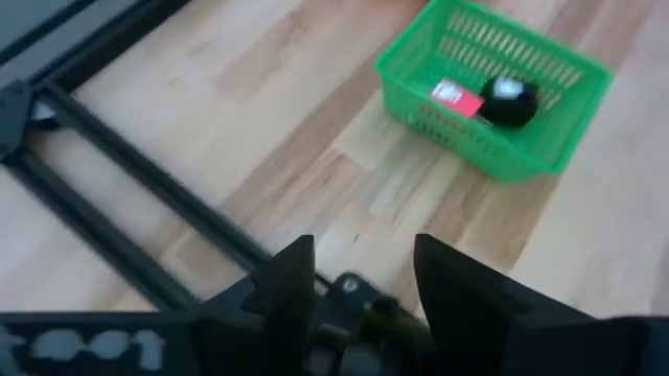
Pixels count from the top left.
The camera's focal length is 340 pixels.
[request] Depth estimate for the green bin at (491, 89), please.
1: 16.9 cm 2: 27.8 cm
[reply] 2
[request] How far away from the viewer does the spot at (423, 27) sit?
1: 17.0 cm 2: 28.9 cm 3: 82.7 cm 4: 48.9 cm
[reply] 2
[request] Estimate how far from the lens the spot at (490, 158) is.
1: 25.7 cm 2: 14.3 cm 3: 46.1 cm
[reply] 1
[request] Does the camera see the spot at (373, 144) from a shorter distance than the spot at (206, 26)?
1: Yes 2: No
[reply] 1
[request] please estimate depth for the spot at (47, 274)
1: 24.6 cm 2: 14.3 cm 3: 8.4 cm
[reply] 1
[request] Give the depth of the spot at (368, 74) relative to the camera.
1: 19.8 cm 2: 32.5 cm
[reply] 2
